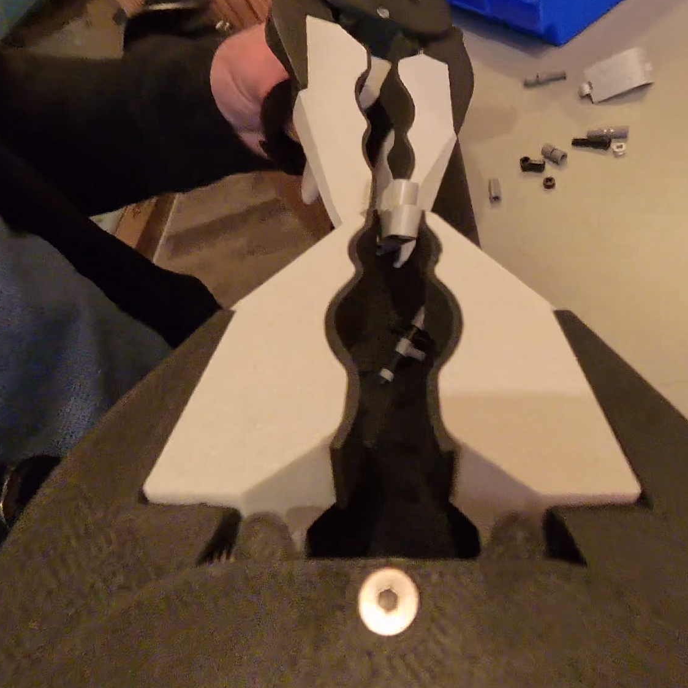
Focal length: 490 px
<question>Looking at this photo, what's the depth of point <185, 34>? (in centimeters) A rough figure will do.</question>
<answer>Somewhere near 53 cm.</answer>
<question>What depth would a depth sensor at the camera report for point <76, 109>? (in centimeters) A rough figure will do.</question>
<answer>Estimated at 34 cm.</answer>
<question>What's the camera's distance to point <193, 134>? (in centimeters) A rough figure will do.</question>
<answer>The camera is 32 cm from point <193, 134>.</answer>
<question>Is point <227, 26> more distant from the camera than 40 cm? (Y/N)</question>
<answer>Y</answer>
<question>Out of point <142, 111> and point <619, 57>, which one is the farther away?</question>
<answer>point <142, 111></answer>
<question>Need depth of point <243, 501> from the camera. (in centimeters) A rough figure will do.</question>
<answer>Estimated at 7 cm.</answer>
